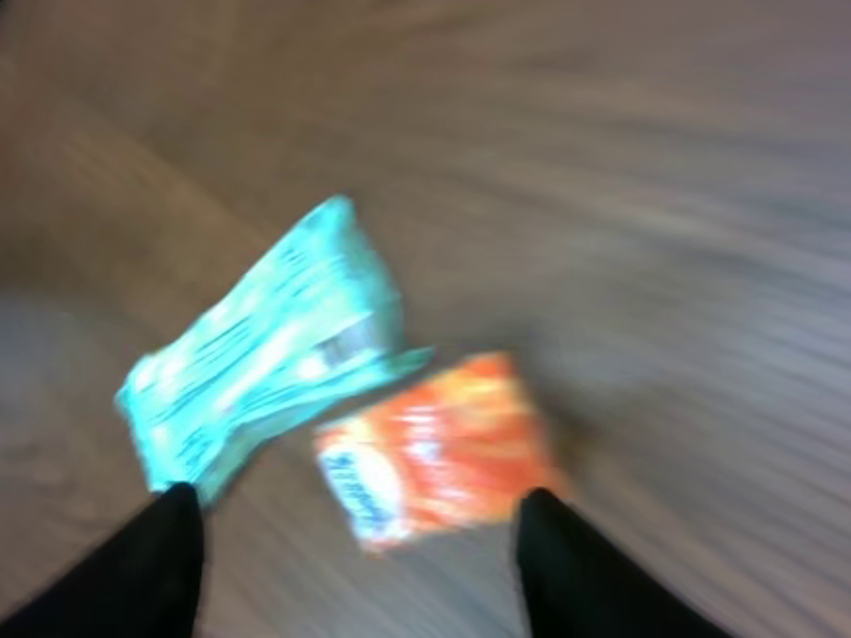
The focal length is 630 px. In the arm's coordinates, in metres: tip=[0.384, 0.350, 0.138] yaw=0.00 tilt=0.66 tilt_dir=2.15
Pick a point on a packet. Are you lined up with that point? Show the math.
Packet: pixel (435, 460)
Where the gripper would land if lowered vertically: (514, 432)
Offset right in the image ≈ -0.025 m
Offset up in the image ≈ -0.010 m
Image right, in the arm's axes = (cos(yaw), sin(yaw)) = (cos(0.00), sin(0.00)) = (1.000, 0.000)
Image up, in the arm's axes = (-sin(yaw), cos(yaw)) = (0.000, 1.000)
Move = offset right × image right + offset up × image up = -0.025 × (1.000, 0.000) + (-0.010) × (0.000, 1.000) = (-0.025, -0.010) m
Target = tip + move = (0.384, 0.350) + (-0.025, -0.010) = (0.359, 0.340) m
Length of the move = √((-0.025)² + (-0.010)²) = 0.027 m
Lined up (within 0.02 m)? 0.027 ≥ 0.02, so no
